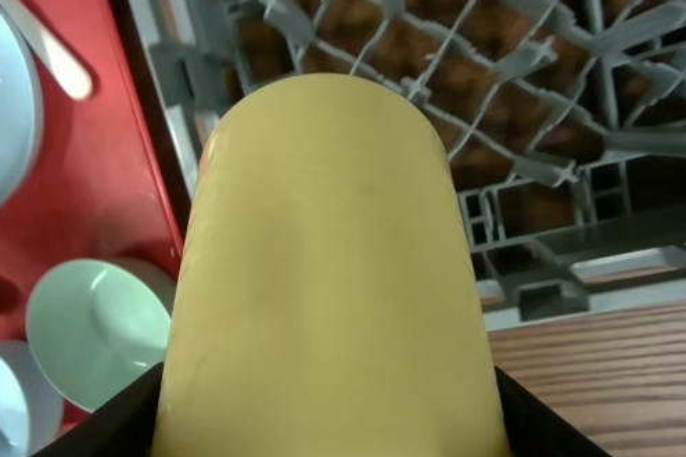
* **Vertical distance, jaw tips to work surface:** 0.211 m
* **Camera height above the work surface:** 0.294 m
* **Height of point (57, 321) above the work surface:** 0.026 m
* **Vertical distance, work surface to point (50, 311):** 0.030 m
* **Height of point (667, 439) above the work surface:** 0.000 m
